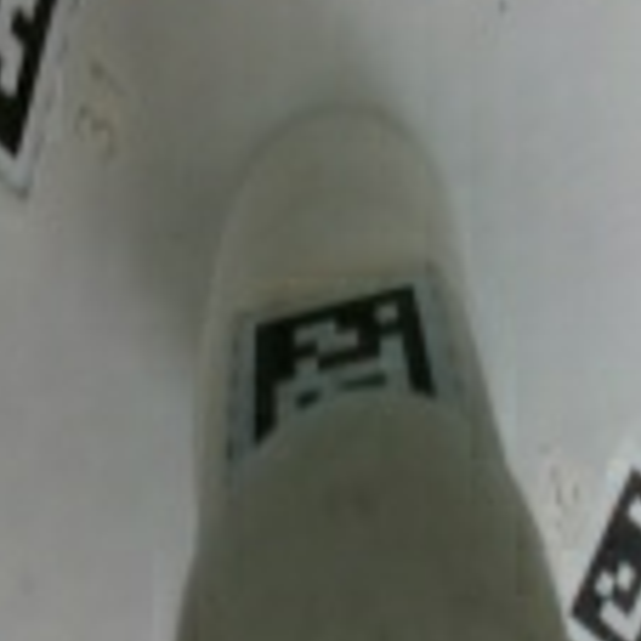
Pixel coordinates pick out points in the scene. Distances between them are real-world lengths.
The spot at (280, 224) and the spot at (258, 195) sit about 16 millimetres from each other.
The spot at (258, 195) has a depth from the camera of 141 millimetres.
The spot at (280, 224) lies at roughly 126 millimetres from the camera.
Looking through the camera, the spot at (104, 507) is about 161 millimetres away.
From the lens, the spot at (553, 547) is about 164 millimetres away.
The spot at (19, 467) has a depth from the camera of 159 millimetres.
As the crow flies, the spot at (104, 507) to the spot at (19, 467) is 15 millimetres.
